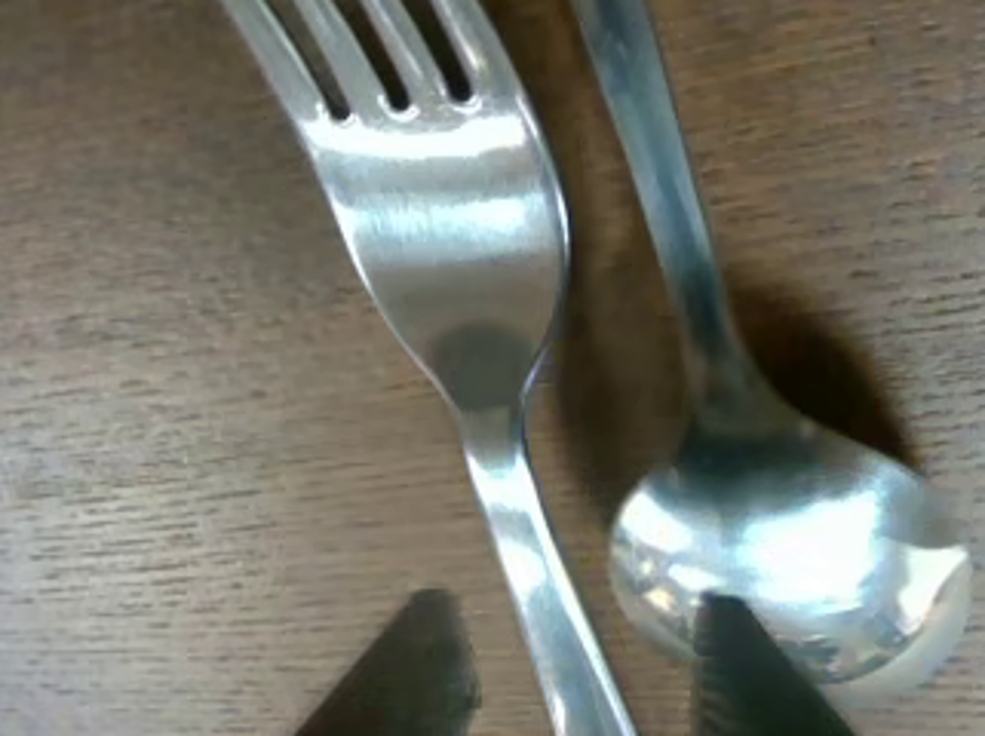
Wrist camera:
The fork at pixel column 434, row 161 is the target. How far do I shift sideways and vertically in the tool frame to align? The sideways and vertical offset from the gripper's axis to the fork at pixel column 434, row 161 is 1.4 cm left and 3.9 cm up.
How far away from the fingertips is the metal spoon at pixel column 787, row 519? The fingertips are 3.3 cm from the metal spoon at pixel column 787, row 519.
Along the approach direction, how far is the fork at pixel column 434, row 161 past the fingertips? 2.6 cm more.
